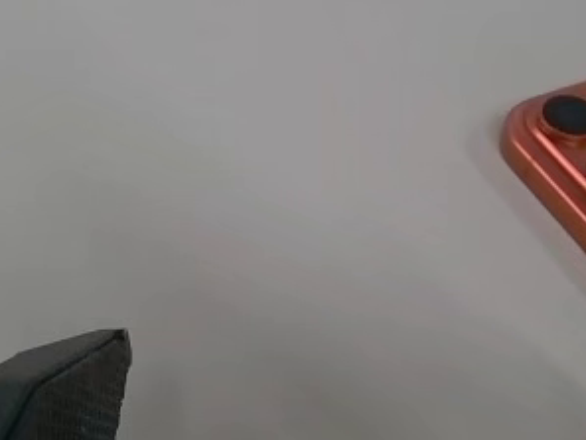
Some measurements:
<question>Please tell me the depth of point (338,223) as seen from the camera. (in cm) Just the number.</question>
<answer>15.5</answer>
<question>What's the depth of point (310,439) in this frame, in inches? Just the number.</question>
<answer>4.8</answer>
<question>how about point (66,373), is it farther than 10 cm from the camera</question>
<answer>No</answer>
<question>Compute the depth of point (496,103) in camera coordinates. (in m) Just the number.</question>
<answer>0.185</answer>
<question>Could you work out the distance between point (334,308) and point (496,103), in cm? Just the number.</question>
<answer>7.4</answer>
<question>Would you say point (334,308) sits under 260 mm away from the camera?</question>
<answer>Yes</answer>
